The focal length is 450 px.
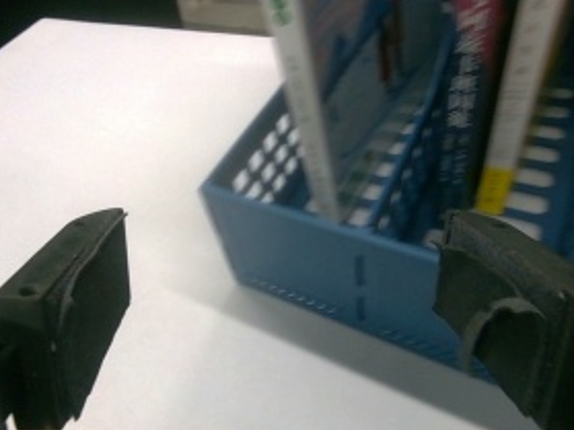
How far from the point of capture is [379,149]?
1.046 feet

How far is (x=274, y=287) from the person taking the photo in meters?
0.263

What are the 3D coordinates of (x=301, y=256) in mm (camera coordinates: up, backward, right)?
(-20, -223, 6)

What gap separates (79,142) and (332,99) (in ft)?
0.910

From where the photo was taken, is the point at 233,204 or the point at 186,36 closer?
the point at 233,204

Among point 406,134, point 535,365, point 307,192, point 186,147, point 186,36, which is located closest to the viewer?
point 535,365

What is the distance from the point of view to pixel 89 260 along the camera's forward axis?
0.074 m

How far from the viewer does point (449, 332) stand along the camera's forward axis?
0.211 m

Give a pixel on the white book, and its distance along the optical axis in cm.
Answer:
(301, 81), 22.0 cm

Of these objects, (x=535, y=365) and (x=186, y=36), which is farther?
(x=186, y=36)

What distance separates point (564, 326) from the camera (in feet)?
0.228

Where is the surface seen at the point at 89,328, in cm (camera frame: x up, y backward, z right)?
(-2.0, -7.5, -3.4)

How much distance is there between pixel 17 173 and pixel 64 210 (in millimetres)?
86

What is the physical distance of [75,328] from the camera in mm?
69

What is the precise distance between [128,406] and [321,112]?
19.4cm

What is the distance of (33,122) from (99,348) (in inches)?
17.60

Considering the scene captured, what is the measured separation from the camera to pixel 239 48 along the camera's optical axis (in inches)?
18.53

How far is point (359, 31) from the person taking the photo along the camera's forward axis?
0.249m
